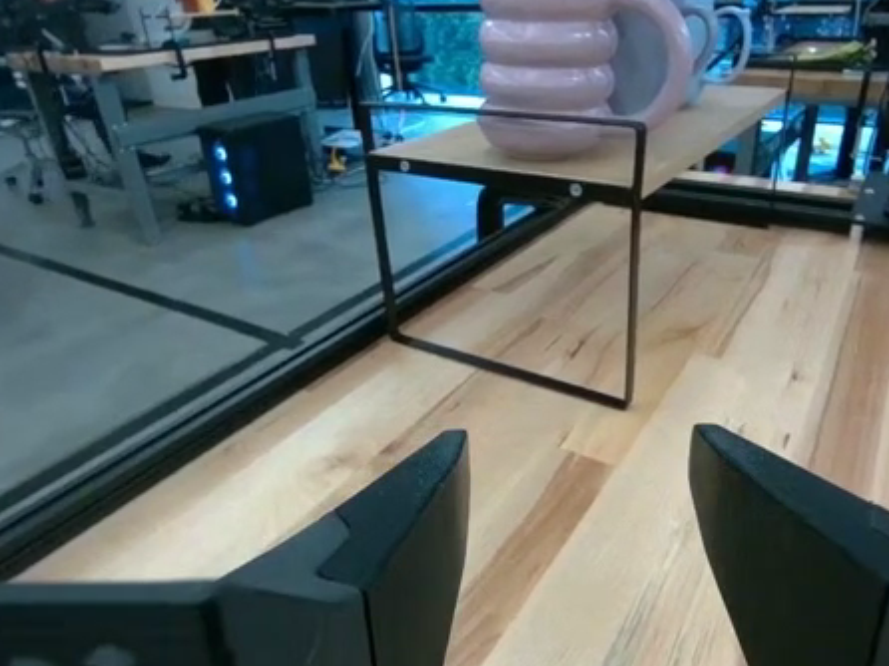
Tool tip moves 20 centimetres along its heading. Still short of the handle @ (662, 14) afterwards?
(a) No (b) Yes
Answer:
(b)
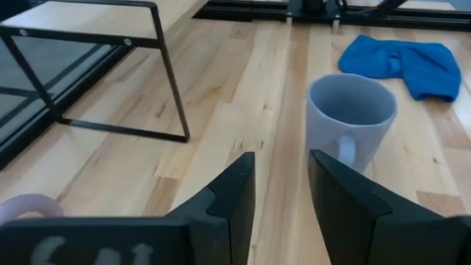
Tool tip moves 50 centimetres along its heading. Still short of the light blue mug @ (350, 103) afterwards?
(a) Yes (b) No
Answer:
(b)
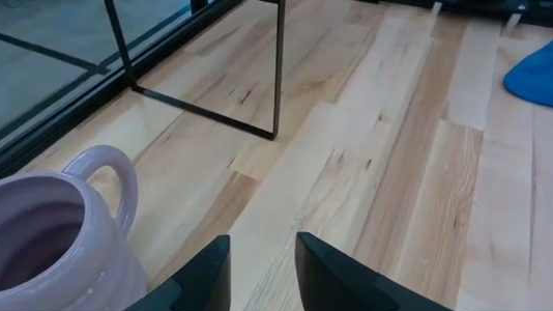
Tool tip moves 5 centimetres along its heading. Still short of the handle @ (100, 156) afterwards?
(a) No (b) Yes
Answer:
(b)
